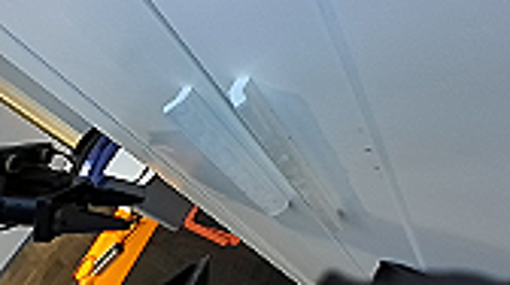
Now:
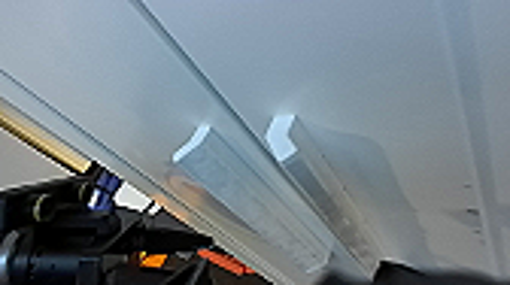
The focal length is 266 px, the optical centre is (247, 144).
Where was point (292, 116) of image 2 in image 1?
[247, 77]
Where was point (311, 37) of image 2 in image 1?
[252, 24]
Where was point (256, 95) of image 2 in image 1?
[223, 63]
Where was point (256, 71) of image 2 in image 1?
[221, 45]
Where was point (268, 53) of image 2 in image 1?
[228, 32]
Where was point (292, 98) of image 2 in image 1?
[246, 65]
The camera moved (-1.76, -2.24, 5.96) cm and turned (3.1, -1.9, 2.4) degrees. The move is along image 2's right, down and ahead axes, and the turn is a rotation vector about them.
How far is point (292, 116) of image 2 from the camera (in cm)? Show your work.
Same point in image 1: (247, 77)
Lens distortion: small
With the camera's turn undone = (247, 77) rotated by (-3.1, 1.9, -2.4) degrees = (253, 92)
Parallax in x = 253 − 292 = -39 px
Pixels from centre = 253 − 247 = 6 px
Depth = (focal length × move right − pixels from centre × move ahead) / parallax = (266 × (-1.76) − 6 × 5.96) / (-39) = (-468.16 − 35.76) / (-39) = -503.92 / (-39) = 12.9 cm
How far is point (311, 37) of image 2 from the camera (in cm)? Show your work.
Same point in image 1: (252, 24)
Lens distortion: small
With the camera's turn undone = (252, 24) rotated by (-3.1, 1.9, -2.4) degrees = (256, 41)
Parallax in x = 256 − 311 = -55 px
Pixels from centre = 256 − 247 = 9 px
Depth = (focal length × move right − pixels from centre × move ahead) / parallax = (266 × (-1.76) − 9 × 5.96) / (-55) = (-468.16 − 53.64) / (-55) = -521.8 / (-55) = 9.5 cm
